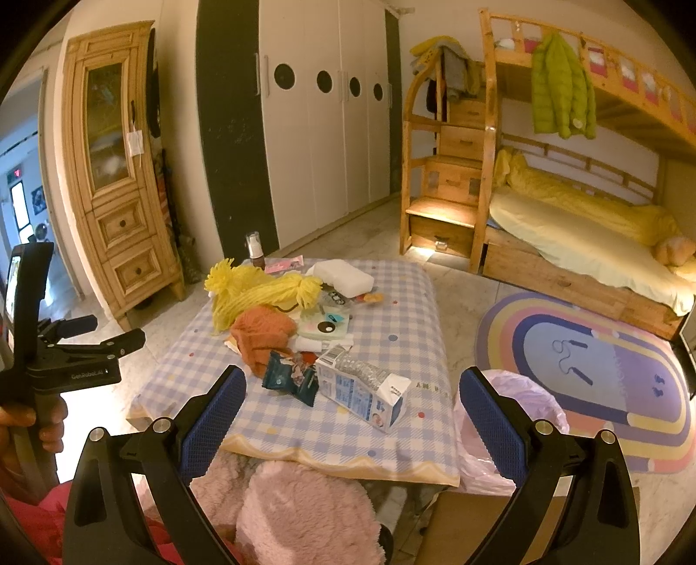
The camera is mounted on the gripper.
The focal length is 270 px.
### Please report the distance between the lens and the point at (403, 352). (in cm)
The distance from the camera to the point at (403, 352) is 39.3 centimeters.

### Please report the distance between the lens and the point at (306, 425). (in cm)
The distance from the camera to the point at (306, 425) is 29.5 centimeters.

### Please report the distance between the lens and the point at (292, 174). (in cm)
The distance from the camera to the point at (292, 174) is 146.9 centimeters.

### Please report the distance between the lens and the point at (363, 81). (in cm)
The distance from the camera to the point at (363, 81) is 165.1 centimeters.

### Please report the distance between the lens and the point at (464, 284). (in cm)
The distance from the camera to the point at (464, 284) is 132.3 centimeters.

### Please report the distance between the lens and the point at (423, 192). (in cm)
The distance from the camera to the point at (423, 192) is 167.4 centimeters.

